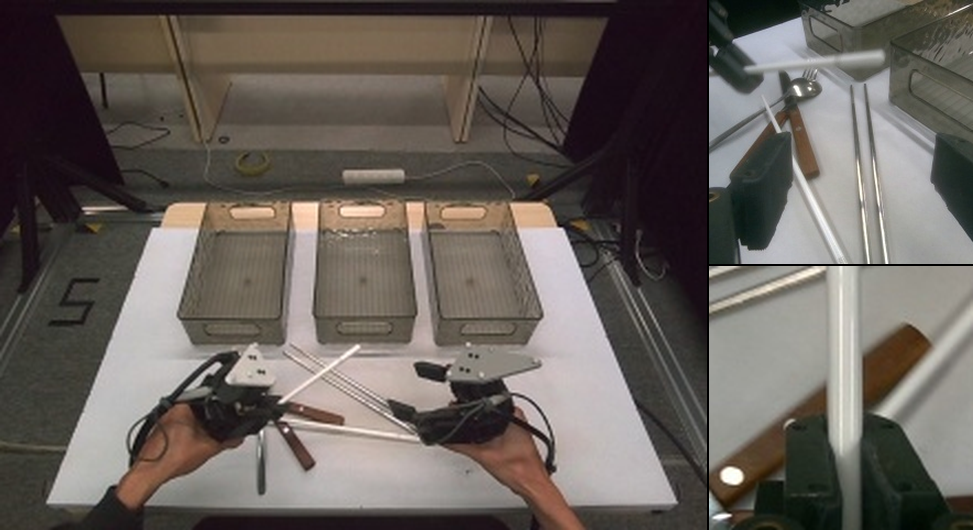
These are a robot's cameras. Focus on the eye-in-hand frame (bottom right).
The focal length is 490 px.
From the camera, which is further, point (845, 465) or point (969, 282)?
point (969, 282)

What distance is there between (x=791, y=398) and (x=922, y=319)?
6.3 centimetres

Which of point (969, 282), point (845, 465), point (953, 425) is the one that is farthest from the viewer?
point (969, 282)

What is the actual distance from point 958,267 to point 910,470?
14.9 cm

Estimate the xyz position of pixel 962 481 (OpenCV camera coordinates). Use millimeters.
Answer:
(43, 30, 177)

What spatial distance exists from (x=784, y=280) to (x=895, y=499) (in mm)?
146

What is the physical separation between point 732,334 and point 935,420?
8.5 centimetres

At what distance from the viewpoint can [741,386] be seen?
0.607ft

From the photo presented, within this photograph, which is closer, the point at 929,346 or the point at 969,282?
the point at 929,346

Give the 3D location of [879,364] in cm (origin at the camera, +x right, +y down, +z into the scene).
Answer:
(1.4, -1.2, 18.2)

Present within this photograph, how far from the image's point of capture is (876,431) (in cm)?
10.3

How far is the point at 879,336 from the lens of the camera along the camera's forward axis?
197 millimetres

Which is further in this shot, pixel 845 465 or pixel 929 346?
pixel 929 346

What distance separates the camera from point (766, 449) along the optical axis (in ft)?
0.545

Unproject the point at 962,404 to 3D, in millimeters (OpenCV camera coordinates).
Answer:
(45, 3, 189)

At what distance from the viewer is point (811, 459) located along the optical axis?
9.0 centimetres

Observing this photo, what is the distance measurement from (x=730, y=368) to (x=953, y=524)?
13.2 centimetres

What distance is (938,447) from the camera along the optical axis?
0.595 feet

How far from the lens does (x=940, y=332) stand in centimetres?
20.0

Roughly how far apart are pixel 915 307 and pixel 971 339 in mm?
26

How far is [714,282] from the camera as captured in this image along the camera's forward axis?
0.662 feet

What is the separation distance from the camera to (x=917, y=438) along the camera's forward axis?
182mm

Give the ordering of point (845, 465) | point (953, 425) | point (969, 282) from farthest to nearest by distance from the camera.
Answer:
point (969, 282) → point (953, 425) → point (845, 465)
